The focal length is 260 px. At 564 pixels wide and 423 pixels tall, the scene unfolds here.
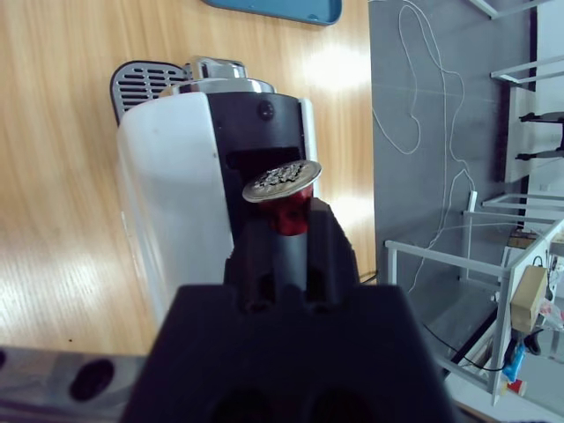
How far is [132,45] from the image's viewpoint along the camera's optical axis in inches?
10.16

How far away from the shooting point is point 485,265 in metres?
1.338

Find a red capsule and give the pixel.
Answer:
[280, 181]

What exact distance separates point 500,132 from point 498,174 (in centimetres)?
46.0

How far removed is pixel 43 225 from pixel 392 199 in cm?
185.1

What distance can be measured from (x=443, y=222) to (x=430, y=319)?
911mm

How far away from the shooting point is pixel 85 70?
240 millimetres

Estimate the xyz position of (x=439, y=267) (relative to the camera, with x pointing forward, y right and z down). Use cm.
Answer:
(237.9, 136.7, 39.3)

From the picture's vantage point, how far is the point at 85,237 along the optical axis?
0.259m

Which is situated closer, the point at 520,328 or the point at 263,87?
the point at 263,87

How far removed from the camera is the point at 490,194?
9.380ft

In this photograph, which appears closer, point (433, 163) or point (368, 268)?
point (368, 268)

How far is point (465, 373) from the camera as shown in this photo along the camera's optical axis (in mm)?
1532

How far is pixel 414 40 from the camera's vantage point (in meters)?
1.705

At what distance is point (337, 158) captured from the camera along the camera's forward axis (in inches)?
17.57

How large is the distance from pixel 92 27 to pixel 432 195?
232.0 cm

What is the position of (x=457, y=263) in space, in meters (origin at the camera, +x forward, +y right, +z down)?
(1.435, 0.927, 0.218)

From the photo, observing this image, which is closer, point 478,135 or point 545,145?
point 478,135
